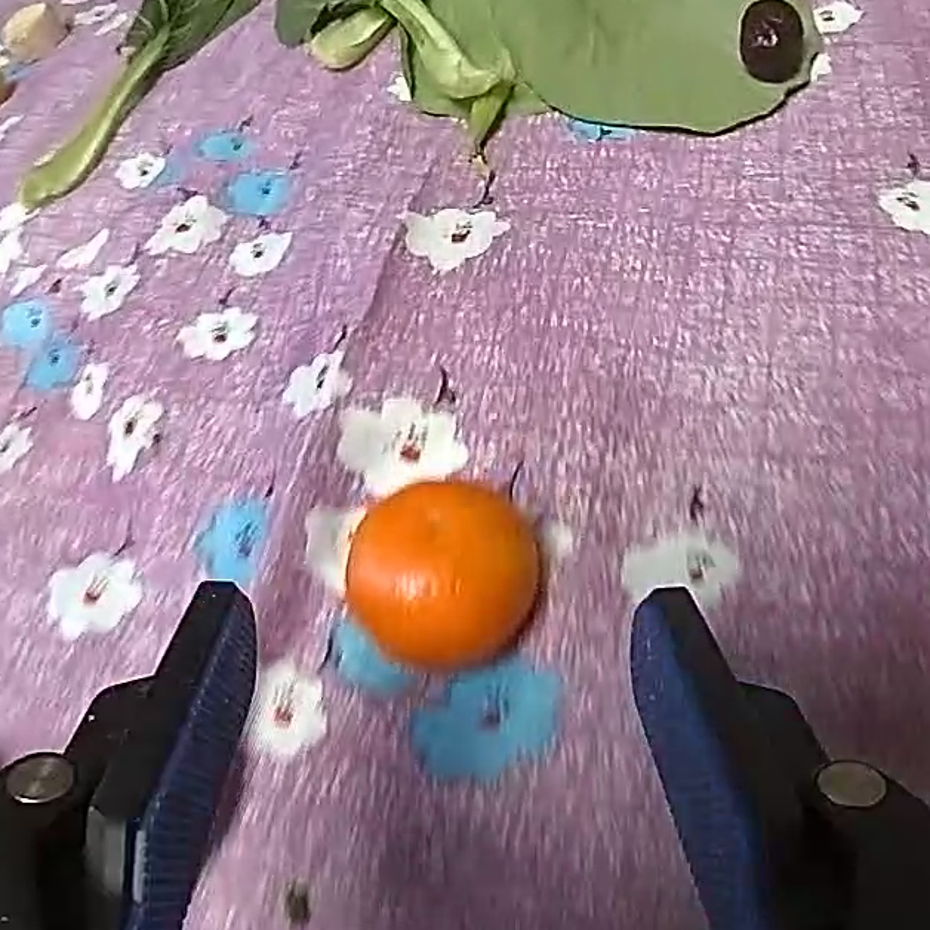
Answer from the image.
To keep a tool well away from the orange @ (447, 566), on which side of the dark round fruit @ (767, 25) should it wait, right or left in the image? right
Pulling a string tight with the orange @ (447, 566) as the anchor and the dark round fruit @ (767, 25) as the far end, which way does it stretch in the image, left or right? right
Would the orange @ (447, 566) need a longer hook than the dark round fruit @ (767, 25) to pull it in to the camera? no
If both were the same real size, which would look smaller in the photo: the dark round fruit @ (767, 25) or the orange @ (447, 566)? the dark round fruit
